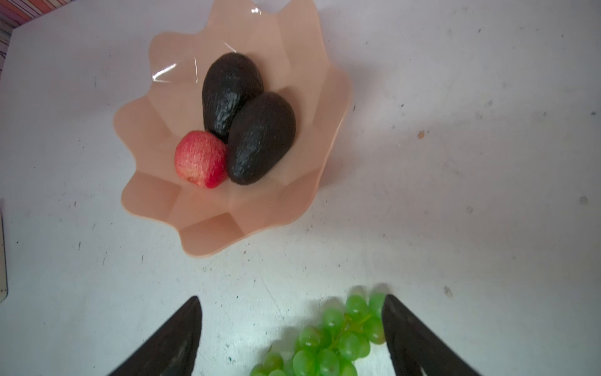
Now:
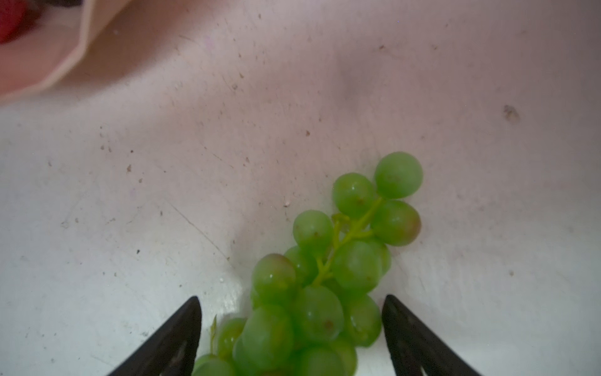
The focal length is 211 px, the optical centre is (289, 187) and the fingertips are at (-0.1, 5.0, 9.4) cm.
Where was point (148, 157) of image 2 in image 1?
[256, 250]
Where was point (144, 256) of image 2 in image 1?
[239, 301]
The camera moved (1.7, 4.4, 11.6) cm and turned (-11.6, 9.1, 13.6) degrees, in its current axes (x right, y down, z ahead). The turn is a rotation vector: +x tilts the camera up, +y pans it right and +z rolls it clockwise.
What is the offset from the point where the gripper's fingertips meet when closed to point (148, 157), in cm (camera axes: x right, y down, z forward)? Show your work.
Match in image 1: (256, 250)
Lens distortion: small
With the camera's turn undone = (256, 250) rotated by (11.6, -9.1, -13.6) degrees = (234, 217)
Shift in x = 234 - 148 = 86 px
Pixels from centre = 234 - 289 = -55 px
Depth = (focal length * move right - pixels from centre * move ahead) / shift = (211 * 1.7 - (-55) * 11.6) / 86 = (358.7 - (-638)) / 86 = 996.7 / 86 = 11.6 cm
Right of the camera = (x - centre x) * depth / focal length = (148 - 289) * 11.6 / 211 = -7.8 cm
Down from the camera = (y - centre y) * depth / focal length = (157 - 187) * 11.6 / 211 = -1.6 cm
Offset = (right, down, depth) - fingertips = (-7.8, -1.6, 11.6) - (-0.1, 5.0, 9.4) = (-7.7, -6.6, 2.2) cm
If I closed now, would that point be between the fingertips? no
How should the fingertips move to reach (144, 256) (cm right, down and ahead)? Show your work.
Match in image 1: (239, 301)
Lens distortion: small
With the camera's turn undone = (239, 301) rotated by (11.6, -9.1, -13.6) degrees = (231, 266)
Shift in x = 231 - 144 = 87 px
Pixels from centre = 231 - 289 = -58 px
Depth = (focal length * move right - pixels from centre * move ahead) / shift = (211 * 1.7 - (-58) * 11.6) / 87 = (358.7 - (-672.8)) / 87 = 1031.5 / 87 = 11.9 cm
Right of the camera ~ -8.2 cm
Down from the camera ~ 3.6 cm
Offset = (right, down, depth) - fingertips = (-8.2, 3.6, 11.9) - (-0.1, 5.0, 9.4) = (-8.1, -1.4, 2.5) cm
If I closed now, would that point be between the fingertips? no
